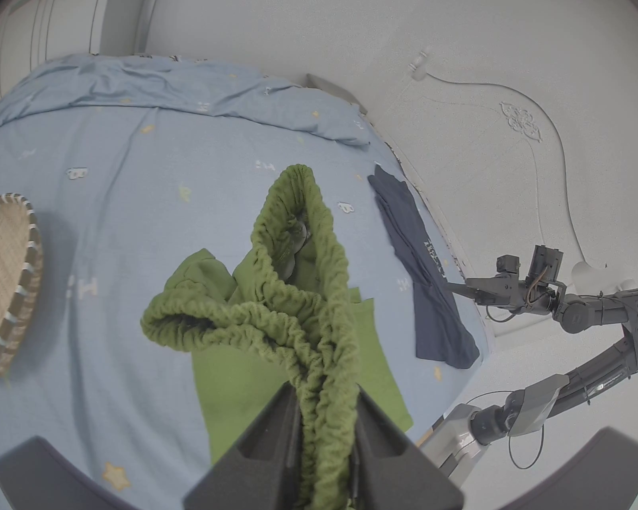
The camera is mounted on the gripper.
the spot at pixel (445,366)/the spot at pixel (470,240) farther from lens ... The spot at pixel (470,240).
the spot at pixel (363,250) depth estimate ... 49.0 centimetres.
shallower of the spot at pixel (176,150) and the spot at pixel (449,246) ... The spot at pixel (176,150).
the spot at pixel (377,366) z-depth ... 33.3 centimetres.
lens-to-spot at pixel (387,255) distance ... 52.6 centimetres.
